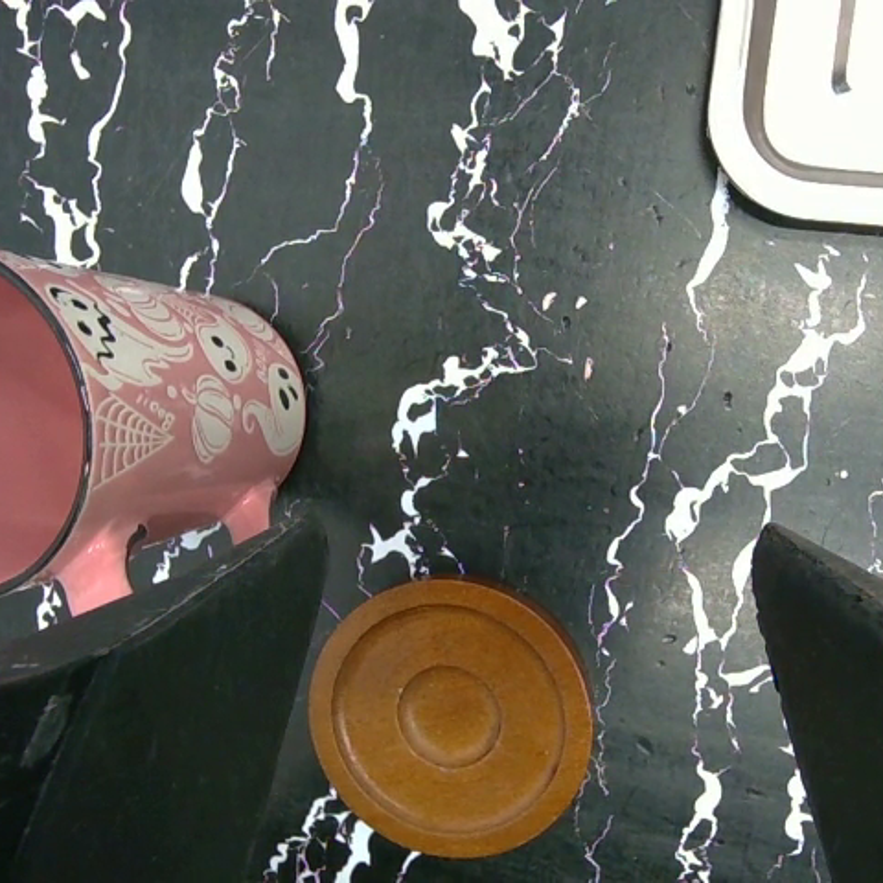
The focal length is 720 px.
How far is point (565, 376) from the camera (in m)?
0.264
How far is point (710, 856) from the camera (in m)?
0.273
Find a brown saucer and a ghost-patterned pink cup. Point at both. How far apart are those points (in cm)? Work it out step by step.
Brown saucer: pixel (453, 722), depth ≈ 27.4 cm
Ghost-patterned pink cup: pixel (138, 405), depth ≈ 17.6 cm
Difference across the image ≈ 13.2 cm
Depth difference = 27.4 - 17.6 = 9.8 cm
Distance = √(difference across the image² + depth difference²) = √(13.2² + 9.8²) = 16.4 cm
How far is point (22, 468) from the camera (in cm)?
23.0
